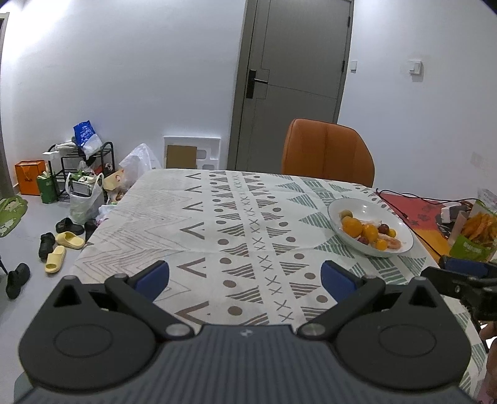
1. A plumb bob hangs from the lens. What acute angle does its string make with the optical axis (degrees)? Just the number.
62
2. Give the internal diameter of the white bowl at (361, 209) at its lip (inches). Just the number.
7
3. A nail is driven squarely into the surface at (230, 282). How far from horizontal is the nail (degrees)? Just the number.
90
